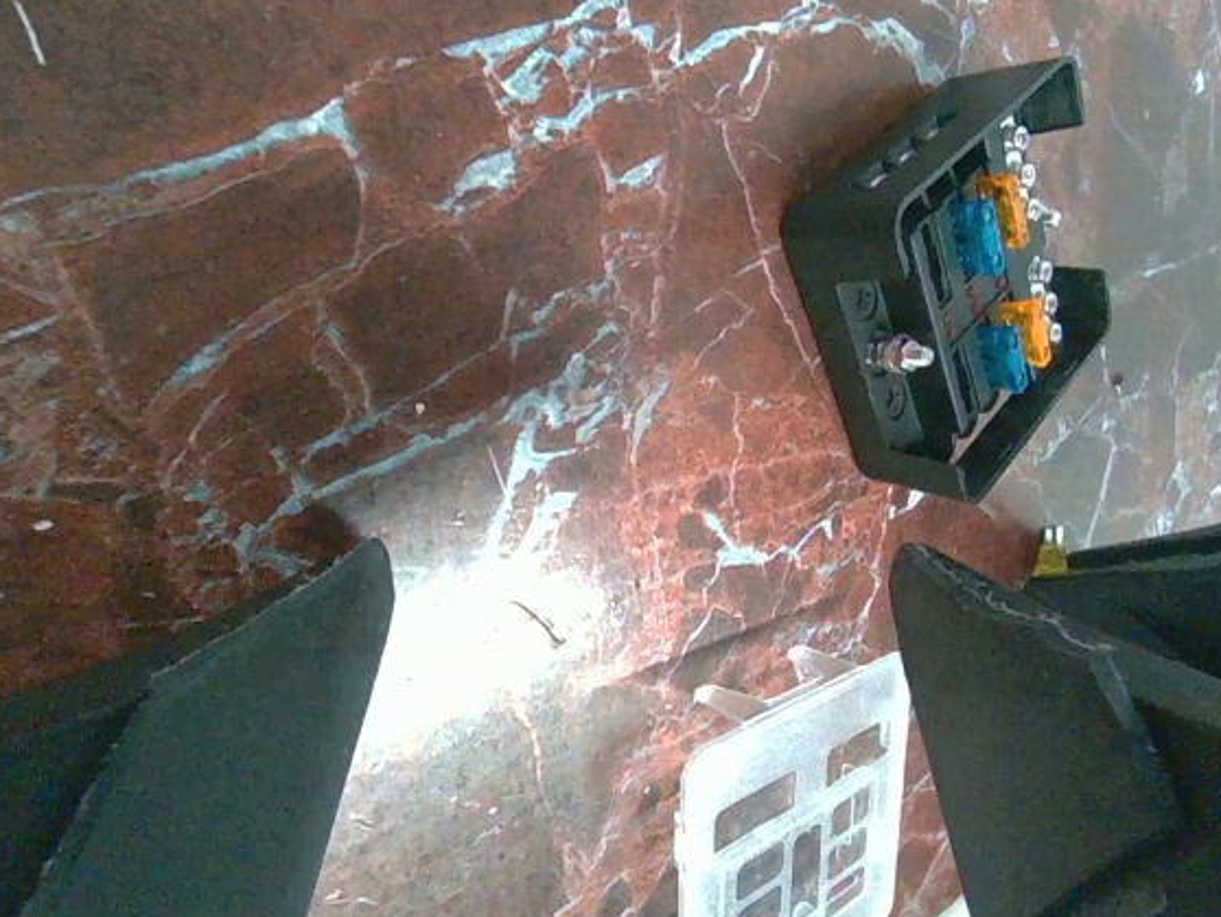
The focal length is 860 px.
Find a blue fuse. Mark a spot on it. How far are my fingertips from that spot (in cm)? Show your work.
Where the fingertips would meet: at (607, 554), depth ≈ 15.0 cm
Blue fuse: at (974, 217), depth ≈ 20.1 cm
Forward = object depth − fingertip depth = 20.1 − 15.0 = 5.1 cm
Right of the fingertips ≈ 8.4 cm
Down from the fingertips ≈ -7.3 cm
Straight-line distance = √(forward² + right² + down²) = √(5.1² + 8.4² + (-7.3)²) = 12.2 cm
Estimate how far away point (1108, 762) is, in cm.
8.2
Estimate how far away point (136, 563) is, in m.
0.13
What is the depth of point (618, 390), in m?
0.18
